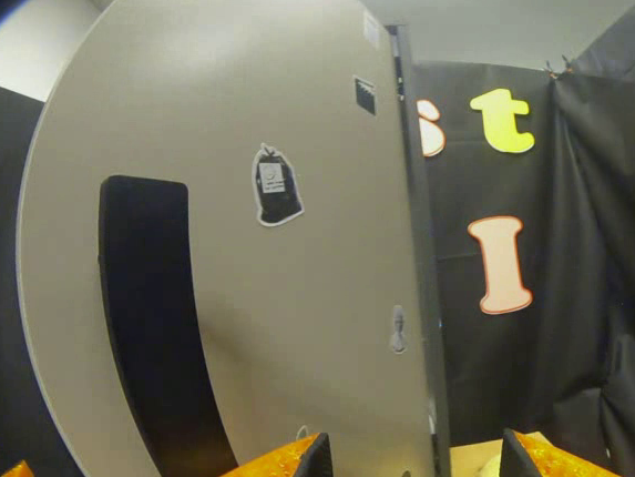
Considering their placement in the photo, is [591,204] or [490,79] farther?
[490,79]

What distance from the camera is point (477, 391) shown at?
0.84m

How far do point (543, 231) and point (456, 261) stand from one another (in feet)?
0.97

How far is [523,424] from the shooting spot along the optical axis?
0.81m

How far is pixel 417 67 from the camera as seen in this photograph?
3.277 ft

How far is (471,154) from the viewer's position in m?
0.93

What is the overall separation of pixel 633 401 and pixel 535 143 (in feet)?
3.06

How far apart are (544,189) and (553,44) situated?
65.8 cm

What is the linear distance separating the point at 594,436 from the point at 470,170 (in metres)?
1.00

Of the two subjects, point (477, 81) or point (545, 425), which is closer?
point (545, 425)

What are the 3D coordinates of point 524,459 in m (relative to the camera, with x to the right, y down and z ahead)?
(0.069, 0.088, 0.085)

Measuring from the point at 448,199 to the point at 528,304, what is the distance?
414 mm

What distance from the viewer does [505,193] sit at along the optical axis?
2.966ft

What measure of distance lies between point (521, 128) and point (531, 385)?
92.0 centimetres

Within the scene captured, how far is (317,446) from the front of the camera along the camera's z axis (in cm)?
12.6

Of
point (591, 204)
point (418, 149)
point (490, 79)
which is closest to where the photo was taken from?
point (418, 149)

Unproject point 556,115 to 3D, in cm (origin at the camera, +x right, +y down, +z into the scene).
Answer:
(74.4, -50.7, 91.8)

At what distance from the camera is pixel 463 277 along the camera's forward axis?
2.900ft

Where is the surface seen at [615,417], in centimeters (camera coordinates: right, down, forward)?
(82.4, 56.7, 60.8)

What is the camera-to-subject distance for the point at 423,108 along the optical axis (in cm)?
97.0

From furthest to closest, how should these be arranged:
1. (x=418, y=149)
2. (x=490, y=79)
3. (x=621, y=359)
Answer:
(x=490, y=79)
(x=621, y=359)
(x=418, y=149)

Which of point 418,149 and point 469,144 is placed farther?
point 469,144

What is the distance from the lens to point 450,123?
955 millimetres
